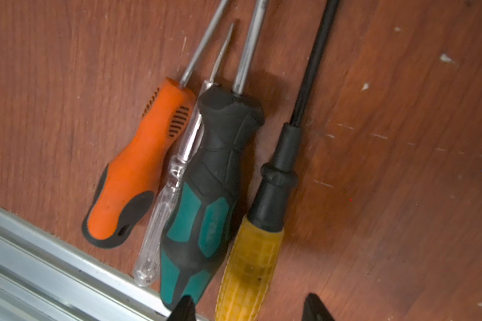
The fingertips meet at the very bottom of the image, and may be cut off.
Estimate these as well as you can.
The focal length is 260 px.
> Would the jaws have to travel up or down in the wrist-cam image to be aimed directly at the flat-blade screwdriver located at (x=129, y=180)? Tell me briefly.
Move up in the image.
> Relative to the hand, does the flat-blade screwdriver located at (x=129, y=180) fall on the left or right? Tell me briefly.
Hmm, left.
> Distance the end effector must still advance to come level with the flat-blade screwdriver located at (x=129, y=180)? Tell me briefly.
3.8 cm from the fingertips.
